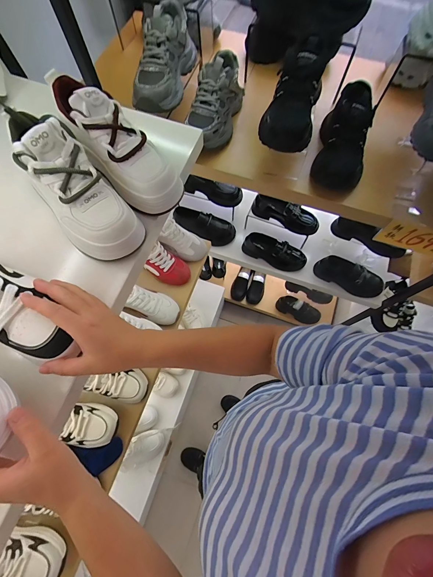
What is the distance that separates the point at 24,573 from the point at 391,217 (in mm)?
1027

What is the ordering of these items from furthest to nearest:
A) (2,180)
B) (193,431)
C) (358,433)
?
(193,431) > (2,180) > (358,433)

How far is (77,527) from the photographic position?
0.933ft

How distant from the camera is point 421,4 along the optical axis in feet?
1.807

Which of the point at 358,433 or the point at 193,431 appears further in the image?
the point at 193,431

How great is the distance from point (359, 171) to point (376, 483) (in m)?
0.606

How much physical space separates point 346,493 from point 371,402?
0.238ft

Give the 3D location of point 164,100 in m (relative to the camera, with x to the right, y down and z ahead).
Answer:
(-0.105, -0.383, 0.559)

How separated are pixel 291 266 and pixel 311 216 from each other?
180mm

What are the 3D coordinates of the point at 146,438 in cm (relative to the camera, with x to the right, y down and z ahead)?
(-25.9, 55.8, 101.8)

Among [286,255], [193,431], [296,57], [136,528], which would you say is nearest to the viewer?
[136,528]

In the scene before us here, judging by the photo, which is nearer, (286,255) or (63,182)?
(63,182)

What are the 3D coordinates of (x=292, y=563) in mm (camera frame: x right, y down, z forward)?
(60, 216, 215)

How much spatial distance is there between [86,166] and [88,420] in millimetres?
533

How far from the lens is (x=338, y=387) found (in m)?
0.263

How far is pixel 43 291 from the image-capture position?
334 mm

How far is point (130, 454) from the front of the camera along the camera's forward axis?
96.9cm

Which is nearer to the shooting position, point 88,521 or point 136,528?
point 88,521

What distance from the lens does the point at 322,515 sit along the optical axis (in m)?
0.218

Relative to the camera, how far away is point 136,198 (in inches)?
16.63

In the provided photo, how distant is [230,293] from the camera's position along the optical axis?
1480mm

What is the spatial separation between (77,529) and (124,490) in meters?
0.919

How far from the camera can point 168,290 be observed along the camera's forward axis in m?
0.860
